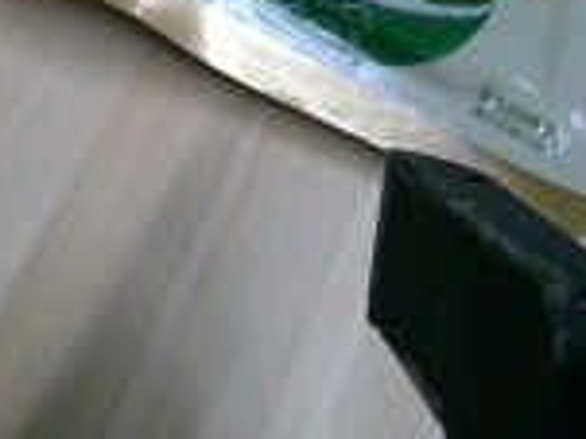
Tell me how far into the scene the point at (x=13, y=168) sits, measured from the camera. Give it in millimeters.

About 135 millimeters

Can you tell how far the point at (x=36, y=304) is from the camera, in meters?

About 0.130 meters

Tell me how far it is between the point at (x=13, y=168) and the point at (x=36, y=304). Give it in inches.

About 0.9 inches

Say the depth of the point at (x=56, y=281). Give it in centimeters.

About 13.2 centimeters

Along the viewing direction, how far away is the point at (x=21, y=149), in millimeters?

About 137 millimeters

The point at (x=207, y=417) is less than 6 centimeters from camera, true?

No

